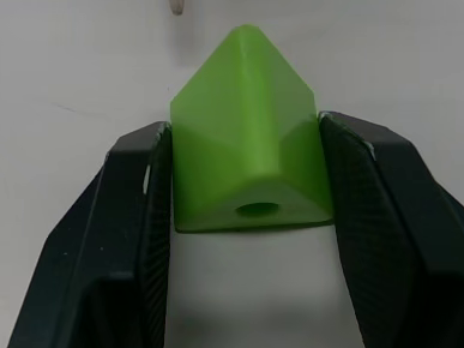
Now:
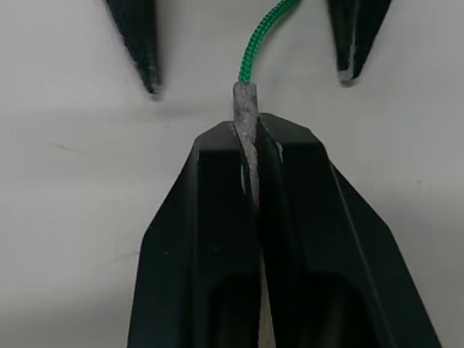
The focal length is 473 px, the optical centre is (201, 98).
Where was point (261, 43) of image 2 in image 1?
moved
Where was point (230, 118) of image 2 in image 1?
moved
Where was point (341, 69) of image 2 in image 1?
moved
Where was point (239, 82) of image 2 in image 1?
moved
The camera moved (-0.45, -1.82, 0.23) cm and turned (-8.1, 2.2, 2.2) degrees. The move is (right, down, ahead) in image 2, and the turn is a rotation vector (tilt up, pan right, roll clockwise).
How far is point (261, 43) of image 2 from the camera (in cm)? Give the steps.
Same point in image 1: it moved, so can't triangulate
Depth ≈ 10.9 cm
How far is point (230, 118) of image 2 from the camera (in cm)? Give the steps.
Same point in image 1: it moved, so can't triangulate
Depth ≈ 10.2 cm
